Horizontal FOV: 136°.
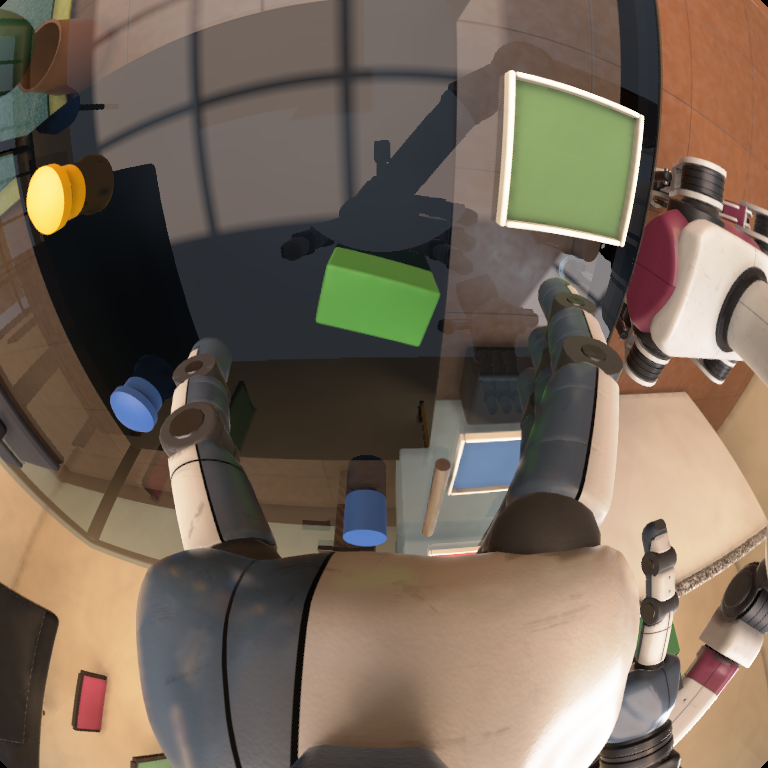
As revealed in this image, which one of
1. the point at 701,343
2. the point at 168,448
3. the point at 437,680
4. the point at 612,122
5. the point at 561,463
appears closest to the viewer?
the point at 437,680

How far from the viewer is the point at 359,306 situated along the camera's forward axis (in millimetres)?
170

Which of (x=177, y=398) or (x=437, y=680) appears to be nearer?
(x=437, y=680)

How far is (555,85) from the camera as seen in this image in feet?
0.344

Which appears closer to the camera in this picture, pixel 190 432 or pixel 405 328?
pixel 190 432

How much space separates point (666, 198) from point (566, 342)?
82.5 centimetres

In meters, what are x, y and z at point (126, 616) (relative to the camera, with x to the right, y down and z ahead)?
(-1.472, 1.329, 1.087)

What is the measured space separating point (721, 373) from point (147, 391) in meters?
1.144

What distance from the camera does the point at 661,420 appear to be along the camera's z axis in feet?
3.565

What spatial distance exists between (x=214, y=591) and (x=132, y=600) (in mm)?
2208

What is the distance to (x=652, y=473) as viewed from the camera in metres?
0.888

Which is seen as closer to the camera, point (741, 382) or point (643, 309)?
point (643, 309)

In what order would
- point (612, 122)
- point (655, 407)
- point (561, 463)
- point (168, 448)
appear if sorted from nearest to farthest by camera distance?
point (561, 463) < point (168, 448) < point (612, 122) < point (655, 407)

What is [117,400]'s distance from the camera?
219 millimetres

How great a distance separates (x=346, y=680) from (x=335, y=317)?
0.550 ft

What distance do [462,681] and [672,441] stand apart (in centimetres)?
158.3

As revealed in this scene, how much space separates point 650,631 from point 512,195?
29.4cm

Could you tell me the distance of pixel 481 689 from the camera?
0.77 inches

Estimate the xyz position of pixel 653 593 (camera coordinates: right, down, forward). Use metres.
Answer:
(0.177, 0.137, 0.128)

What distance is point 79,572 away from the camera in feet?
3.921

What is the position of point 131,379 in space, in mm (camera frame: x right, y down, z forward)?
(-235, -4, 238)

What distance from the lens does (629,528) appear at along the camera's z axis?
746 mm

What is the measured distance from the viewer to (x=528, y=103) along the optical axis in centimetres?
11.8
